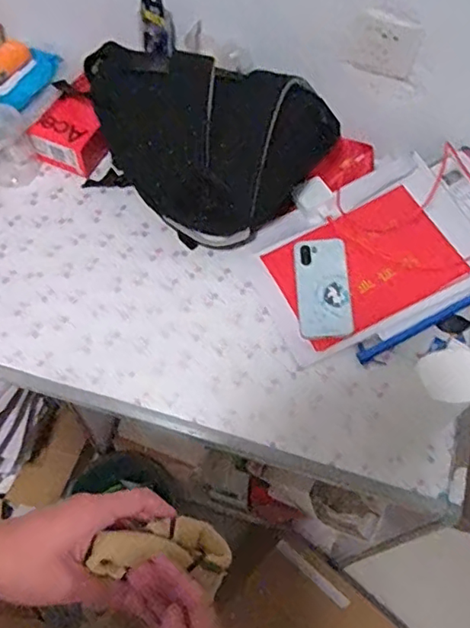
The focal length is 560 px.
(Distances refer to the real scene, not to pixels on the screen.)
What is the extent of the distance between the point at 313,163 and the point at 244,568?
1018mm

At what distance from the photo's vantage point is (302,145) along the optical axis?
0.869 metres

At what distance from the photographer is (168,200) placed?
907 mm

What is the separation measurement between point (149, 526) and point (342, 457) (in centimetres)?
43.0

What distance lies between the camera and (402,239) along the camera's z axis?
35.62 inches

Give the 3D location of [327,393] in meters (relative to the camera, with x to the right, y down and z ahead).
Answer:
(0.140, 0.121, 0.833)

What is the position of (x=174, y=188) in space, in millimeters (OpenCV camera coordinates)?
(-96, -196, 901)

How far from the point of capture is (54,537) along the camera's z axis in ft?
1.224

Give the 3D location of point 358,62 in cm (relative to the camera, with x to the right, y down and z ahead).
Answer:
(19.2, -39.0, 91.3)

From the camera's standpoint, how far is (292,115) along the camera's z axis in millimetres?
836

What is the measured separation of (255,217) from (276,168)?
0.259ft

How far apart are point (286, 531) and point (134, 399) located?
2.534 feet

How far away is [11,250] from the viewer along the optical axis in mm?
935

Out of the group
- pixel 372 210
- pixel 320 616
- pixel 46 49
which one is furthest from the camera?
pixel 320 616

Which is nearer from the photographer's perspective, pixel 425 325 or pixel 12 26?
pixel 425 325

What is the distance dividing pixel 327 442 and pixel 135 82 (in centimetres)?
64.4

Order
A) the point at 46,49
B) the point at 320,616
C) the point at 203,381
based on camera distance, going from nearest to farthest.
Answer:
the point at 203,381 < the point at 46,49 < the point at 320,616

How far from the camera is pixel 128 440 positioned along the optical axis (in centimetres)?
124.9

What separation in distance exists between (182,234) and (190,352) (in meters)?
0.202

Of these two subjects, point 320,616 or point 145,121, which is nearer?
point 145,121

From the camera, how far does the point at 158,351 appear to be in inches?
33.30

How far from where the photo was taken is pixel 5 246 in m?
0.938

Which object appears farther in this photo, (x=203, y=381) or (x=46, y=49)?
(x=46, y=49)
